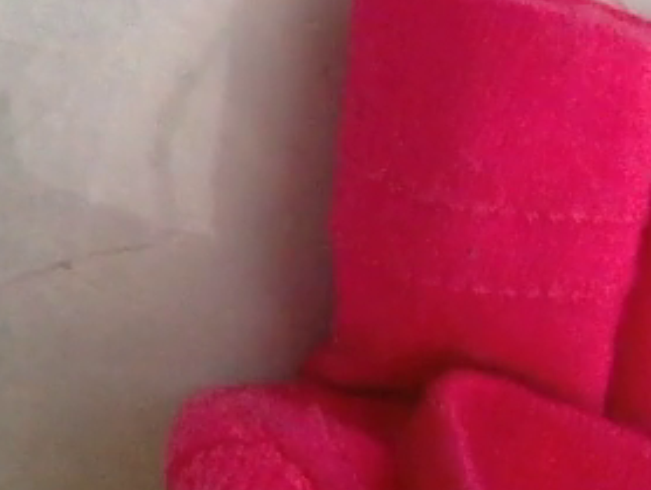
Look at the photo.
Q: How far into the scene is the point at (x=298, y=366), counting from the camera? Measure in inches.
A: roughly 3.5 inches
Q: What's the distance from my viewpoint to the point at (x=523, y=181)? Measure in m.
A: roughly 0.071 metres
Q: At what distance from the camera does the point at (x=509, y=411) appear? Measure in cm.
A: roughly 7.6 centimetres
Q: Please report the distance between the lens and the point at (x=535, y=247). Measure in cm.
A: roughly 7.3 centimetres
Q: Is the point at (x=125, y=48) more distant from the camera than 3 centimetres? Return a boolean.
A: true
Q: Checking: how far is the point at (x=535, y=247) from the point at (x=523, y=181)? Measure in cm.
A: roughly 0.6 centimetres
